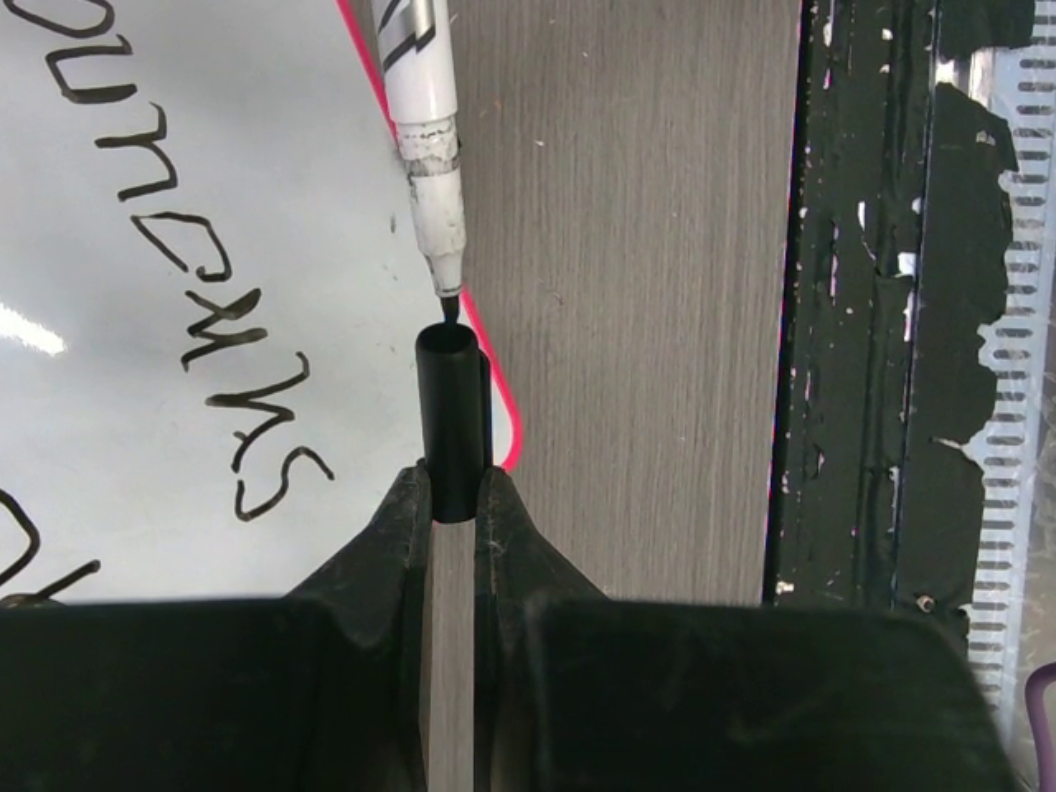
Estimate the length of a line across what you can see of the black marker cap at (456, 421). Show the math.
True span ~ 1.1 cm
Endpoints: (423, 424), (487, 419)
Apparent span = sqrt((487 - 423)**2 + (424 - 419)**2) = 64 px
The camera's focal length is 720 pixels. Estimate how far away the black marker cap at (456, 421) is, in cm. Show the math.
Depth = focal length * true span / apparent span = 720 * 1.1 / 64 = 12.4 cm
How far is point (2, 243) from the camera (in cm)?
22.3
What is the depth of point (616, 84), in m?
0.36
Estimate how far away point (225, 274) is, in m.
0.27
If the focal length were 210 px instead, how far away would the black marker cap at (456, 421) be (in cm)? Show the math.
Depth = focal length * true span / apparent span = 210 * 1.1 / 64 = 3.6 cm
